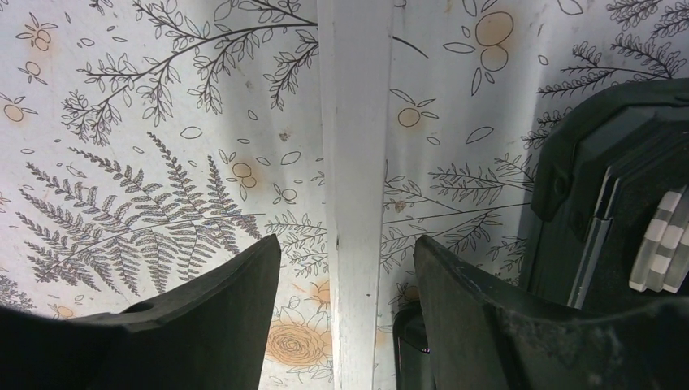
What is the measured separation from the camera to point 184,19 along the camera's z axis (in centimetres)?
13.1

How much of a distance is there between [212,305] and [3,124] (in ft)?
0.54

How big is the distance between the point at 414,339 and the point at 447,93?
118mm

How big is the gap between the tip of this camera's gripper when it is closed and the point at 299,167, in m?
0.04

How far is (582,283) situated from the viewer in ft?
0.36

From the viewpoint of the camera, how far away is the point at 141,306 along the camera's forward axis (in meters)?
0.08

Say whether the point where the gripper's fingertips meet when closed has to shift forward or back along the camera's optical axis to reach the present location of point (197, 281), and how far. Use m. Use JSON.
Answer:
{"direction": "back", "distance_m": 0.055}

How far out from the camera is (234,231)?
0.594ft

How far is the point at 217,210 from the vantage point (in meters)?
0.17

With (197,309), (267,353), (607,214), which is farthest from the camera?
(267,353)

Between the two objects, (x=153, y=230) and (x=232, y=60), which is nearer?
(x=232, y=60)

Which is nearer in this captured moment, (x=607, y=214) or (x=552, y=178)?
(x=607, y=214)

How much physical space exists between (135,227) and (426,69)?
0.17 meters

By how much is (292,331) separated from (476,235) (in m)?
0.13

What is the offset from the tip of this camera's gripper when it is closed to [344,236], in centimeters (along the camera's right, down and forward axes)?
(-0.1, 0.0, 2.3)

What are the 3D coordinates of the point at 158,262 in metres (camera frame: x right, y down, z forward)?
(-0.107, 0.036, 0.198)

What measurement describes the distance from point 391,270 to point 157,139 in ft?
0.42

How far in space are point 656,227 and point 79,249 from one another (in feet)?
0.86

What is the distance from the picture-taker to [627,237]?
0.10m

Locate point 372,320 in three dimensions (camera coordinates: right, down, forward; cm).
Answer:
(1.4, 7.0, 20.1)

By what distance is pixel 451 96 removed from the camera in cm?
13.5

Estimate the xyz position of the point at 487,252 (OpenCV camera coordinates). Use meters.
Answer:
(0.068, 0.026, 0.172)

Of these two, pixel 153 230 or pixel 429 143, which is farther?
pixel 153 230

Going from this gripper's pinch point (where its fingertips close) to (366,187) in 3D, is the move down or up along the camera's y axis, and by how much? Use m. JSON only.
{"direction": "up", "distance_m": 0.024}

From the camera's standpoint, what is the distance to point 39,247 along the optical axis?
20.2cm

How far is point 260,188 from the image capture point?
16.6cm

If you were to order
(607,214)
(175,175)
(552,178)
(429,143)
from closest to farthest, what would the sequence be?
(607,214)
(552,178)
(429,143)
(175,175)
